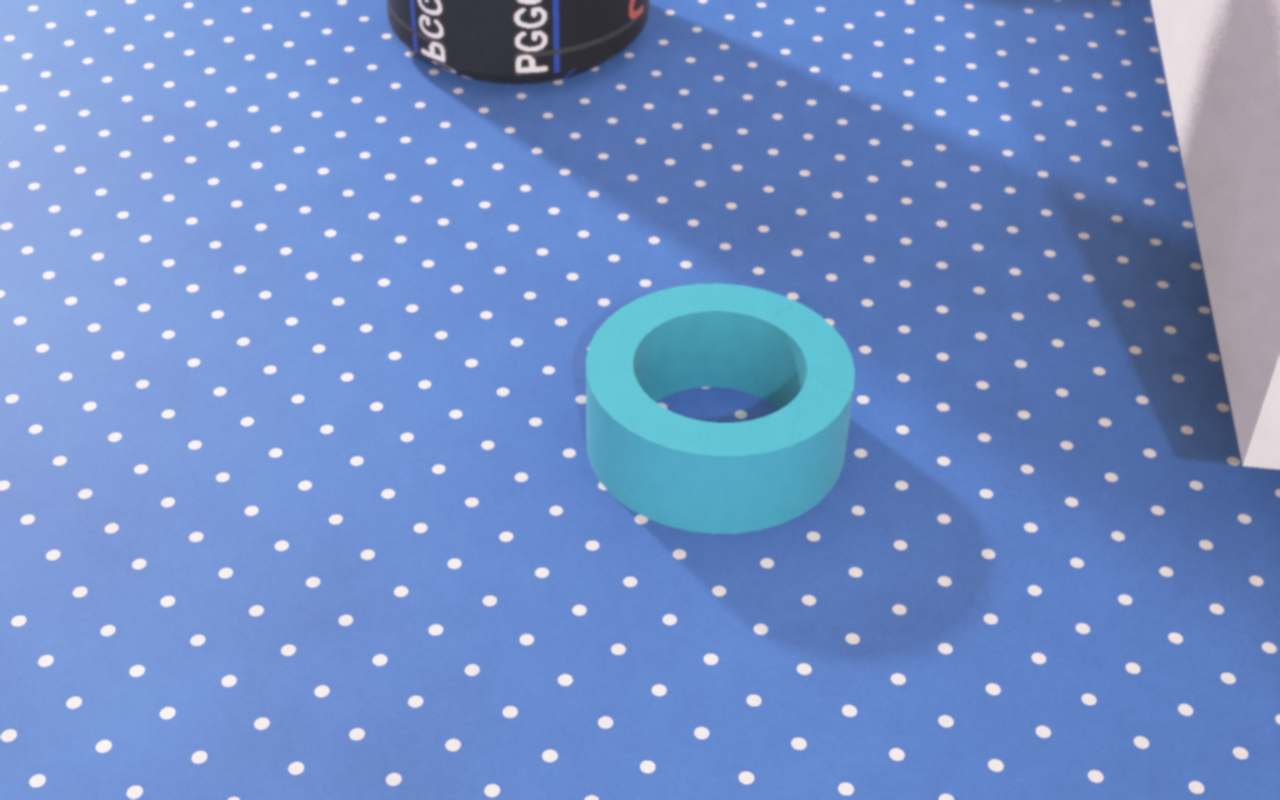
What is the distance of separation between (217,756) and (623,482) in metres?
0.086

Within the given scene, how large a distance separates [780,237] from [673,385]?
58 mm

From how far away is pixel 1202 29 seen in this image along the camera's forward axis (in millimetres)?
368

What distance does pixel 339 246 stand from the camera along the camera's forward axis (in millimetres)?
380

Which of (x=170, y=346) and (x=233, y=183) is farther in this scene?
(x=233, y=183)

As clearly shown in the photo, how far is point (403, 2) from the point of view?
42.5 centimetres

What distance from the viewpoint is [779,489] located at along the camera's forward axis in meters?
0.312

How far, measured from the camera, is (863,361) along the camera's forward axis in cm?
35.3

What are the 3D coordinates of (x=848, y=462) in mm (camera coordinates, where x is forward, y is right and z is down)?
(331, 39, 12)

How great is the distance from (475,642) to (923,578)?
0.079 meters

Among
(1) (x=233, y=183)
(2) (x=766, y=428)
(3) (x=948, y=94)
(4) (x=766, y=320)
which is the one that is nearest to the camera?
(2) (x=766, y=428)

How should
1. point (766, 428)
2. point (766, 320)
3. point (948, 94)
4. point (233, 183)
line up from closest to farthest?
point (766, 428)
point (766, 320)
point (233, 183)
point (948, 94)

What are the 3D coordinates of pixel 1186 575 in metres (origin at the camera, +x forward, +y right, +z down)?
(0.310, 0.096, 0.031)

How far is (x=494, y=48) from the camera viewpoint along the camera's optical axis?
419 mm

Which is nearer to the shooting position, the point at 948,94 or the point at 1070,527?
the point at 1070,527

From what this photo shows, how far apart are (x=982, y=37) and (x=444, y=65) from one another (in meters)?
0.139

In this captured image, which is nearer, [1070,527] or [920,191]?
[1070,527]

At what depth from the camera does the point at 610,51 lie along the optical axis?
0.430 m

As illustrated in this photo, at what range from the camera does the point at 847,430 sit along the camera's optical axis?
1.065 ft

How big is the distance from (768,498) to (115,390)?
130 mm

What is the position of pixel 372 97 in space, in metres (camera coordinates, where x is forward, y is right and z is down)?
(0.426, -0.065, -0.073)

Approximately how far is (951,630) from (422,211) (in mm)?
158

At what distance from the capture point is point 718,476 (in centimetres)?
30.7
